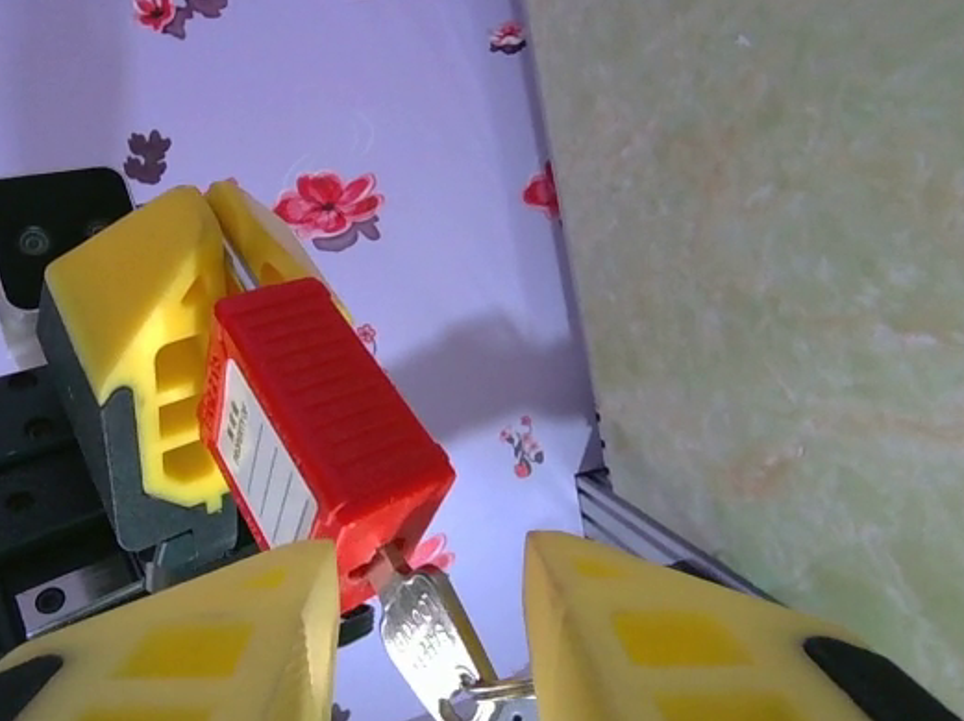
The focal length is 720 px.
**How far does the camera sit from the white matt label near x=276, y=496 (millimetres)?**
Approximately 112 millimetres.

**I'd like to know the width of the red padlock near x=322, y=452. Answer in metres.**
Roughly 0.046 metres.

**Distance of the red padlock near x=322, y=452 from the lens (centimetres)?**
Roughly 10.2 centimetres from the viewpoint.

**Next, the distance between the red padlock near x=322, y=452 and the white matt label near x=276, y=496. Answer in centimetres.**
~1.6 centimetres

